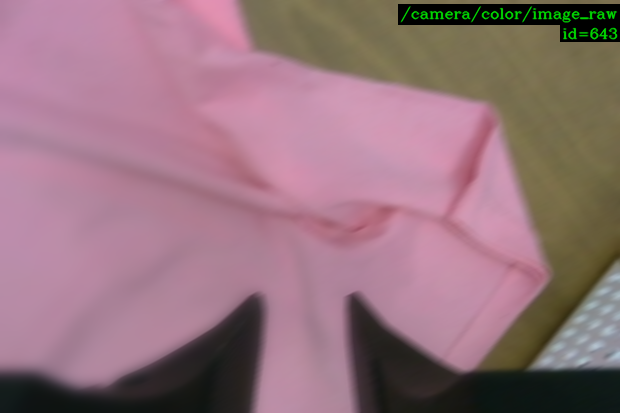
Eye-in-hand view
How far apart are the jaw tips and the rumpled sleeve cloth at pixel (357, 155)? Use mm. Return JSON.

{"answer_mm": 104}

